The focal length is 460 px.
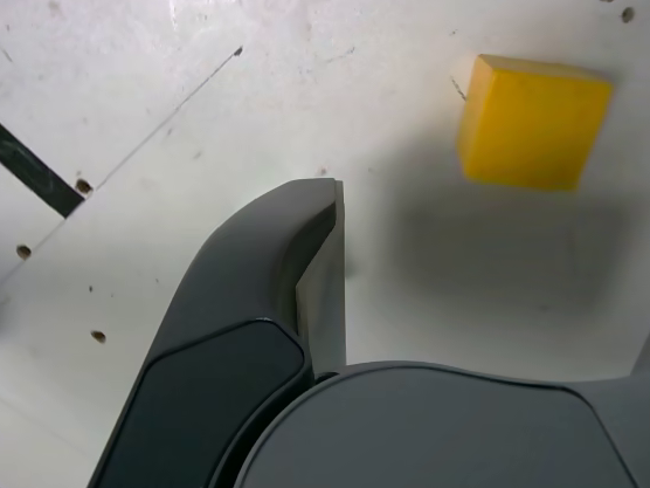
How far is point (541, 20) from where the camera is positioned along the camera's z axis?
174 mm

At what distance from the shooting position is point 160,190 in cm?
23.4

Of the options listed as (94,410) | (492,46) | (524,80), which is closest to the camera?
(524,80)

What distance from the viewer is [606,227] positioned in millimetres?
211

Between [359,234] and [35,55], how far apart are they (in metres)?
0.173

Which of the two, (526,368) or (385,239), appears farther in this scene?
(526,368)

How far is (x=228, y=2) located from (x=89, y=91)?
0.081m

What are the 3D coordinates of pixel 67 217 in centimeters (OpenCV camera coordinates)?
(-14.2, -1.5, 25.0)

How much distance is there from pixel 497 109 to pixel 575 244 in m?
0.092

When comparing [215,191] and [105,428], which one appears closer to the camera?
[215,191]

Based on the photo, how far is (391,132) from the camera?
20.4 cm

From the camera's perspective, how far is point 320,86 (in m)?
0.198

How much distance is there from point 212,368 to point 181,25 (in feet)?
0.564

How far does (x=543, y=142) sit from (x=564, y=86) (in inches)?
0.80

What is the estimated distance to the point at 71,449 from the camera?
0.358 metres

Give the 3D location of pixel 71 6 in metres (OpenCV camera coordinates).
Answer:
(-0.110, -0.103, 0.195)

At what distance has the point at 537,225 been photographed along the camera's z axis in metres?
0.215

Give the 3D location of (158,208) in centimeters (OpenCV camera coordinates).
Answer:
(-8.8, -1.8, 24.0)

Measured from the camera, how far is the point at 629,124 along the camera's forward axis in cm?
18.8

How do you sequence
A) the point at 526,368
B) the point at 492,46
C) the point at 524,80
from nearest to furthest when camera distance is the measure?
the point at 524,80, the point at 492,46, the point at 526,368

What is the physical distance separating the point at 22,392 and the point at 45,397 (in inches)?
0.68

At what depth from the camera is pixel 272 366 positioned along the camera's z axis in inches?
2.74

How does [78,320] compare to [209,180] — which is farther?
[78,320]
